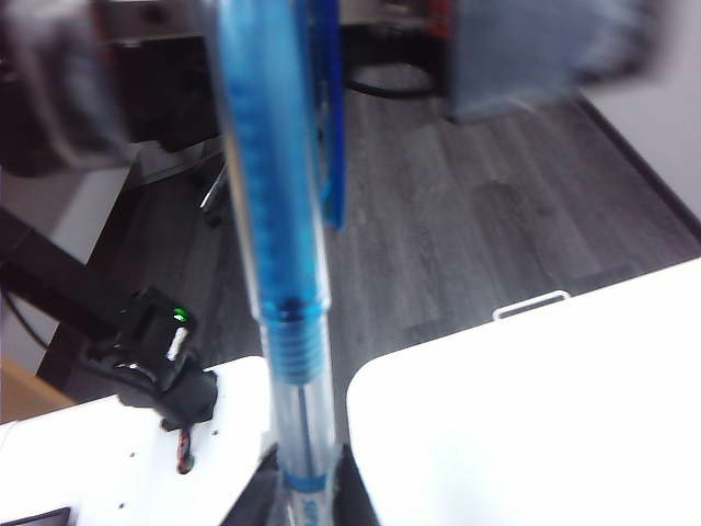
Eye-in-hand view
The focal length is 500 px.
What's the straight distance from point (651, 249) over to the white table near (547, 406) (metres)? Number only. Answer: 1.08
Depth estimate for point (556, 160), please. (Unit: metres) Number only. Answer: 1.75
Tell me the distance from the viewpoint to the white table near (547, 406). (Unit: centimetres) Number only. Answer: 49
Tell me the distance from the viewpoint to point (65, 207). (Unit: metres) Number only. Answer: 2.15
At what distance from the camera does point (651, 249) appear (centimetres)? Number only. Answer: 136
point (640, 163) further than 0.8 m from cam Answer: yes
